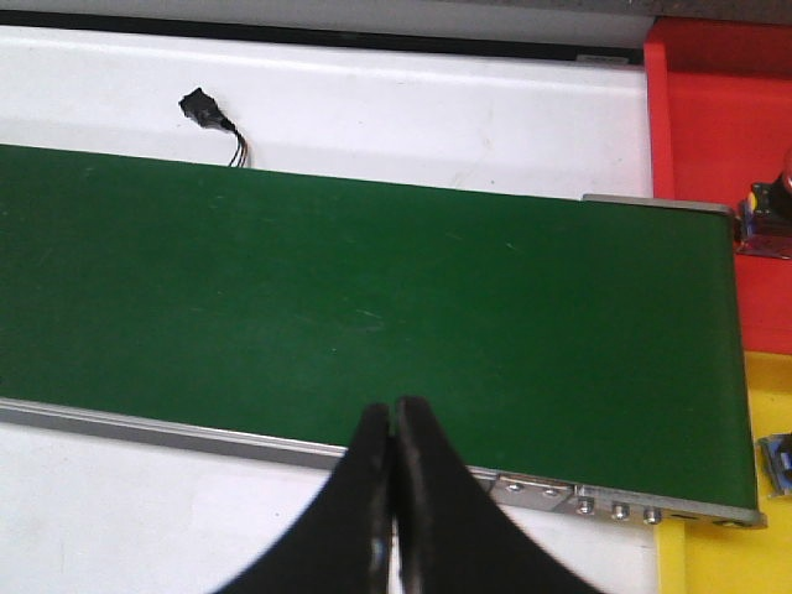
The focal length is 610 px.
What does the arm have to do, in the gripper's frame, to bring its fingertips to the yellow tray at x=702, y=559?
Right 6.0 inches, down 6.7 inches and forward 5.8 inches
I need to point straight at the red plastic tray at x=719, y=74. How much left/right, how much up/down?
Right 9.2 inches and up 2.2 inches
Along the approach direction, how far must the gripper still advance to reach the red plastic tray at x=719, y=74?
14.9 inches
